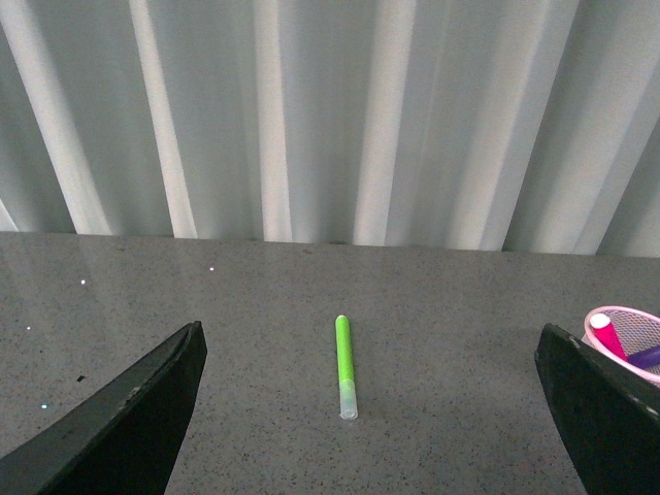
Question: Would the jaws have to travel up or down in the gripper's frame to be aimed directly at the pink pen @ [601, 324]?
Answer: down

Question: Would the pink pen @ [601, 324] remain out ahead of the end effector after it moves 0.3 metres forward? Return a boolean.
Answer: False

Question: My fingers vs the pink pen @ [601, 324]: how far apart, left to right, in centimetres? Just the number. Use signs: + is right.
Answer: 24.8

